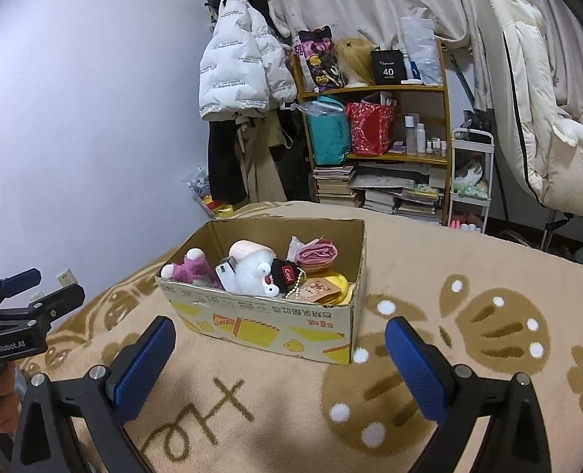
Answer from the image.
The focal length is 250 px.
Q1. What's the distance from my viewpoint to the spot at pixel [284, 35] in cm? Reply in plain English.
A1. About 104.2 centimeters.

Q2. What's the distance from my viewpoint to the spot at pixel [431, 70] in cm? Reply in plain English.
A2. About 73.6 centimeters.

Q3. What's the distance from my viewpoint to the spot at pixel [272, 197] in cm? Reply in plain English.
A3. About 133.2 centimeters.

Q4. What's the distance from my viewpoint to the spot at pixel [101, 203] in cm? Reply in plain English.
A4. About 95.8 centimeters.

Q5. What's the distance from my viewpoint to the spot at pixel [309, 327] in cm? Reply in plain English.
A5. About 23.1 centimeters.

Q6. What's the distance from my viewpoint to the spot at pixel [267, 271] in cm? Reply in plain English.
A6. About 24.7 centimeters.

